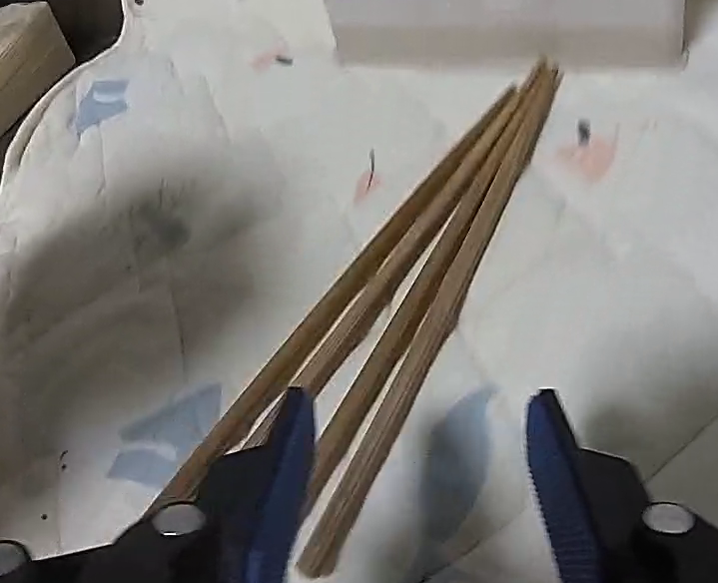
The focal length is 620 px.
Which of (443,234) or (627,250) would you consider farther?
(443,234)

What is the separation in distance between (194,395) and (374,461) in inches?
2.80

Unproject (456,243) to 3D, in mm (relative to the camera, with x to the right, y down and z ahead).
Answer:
(35, -17, 217)

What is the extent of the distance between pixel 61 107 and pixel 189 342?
240 mm

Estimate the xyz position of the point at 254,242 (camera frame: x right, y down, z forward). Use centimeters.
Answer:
(-4.3, -2.0, 24.9)

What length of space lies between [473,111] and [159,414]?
187mm

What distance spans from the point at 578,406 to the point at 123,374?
0.527 feet

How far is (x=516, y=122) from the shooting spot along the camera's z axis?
250mm

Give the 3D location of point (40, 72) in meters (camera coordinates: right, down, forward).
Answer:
(-0.276, -0.180, 0.451)

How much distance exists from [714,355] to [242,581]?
15.1 cm

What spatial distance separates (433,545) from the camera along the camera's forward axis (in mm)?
153

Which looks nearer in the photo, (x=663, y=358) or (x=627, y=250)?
(x=663, y=358)

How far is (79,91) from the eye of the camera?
373 mm

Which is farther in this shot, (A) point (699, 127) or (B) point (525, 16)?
(B) point (525, 16)

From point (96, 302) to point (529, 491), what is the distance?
19.1 centimetres

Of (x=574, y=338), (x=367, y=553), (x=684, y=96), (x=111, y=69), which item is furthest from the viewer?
(x=111, y=69)

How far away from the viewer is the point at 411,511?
160mm

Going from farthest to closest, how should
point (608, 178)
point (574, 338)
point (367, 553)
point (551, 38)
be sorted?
point (551, 38) > point (608, 178) > point (574, 338) > point (367, 553)

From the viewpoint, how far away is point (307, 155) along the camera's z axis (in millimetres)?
278

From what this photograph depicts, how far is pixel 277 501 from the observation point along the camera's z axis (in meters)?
0.092

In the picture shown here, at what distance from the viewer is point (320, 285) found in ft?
0.736

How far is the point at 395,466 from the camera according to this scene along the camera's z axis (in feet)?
0.558

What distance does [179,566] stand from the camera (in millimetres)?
74
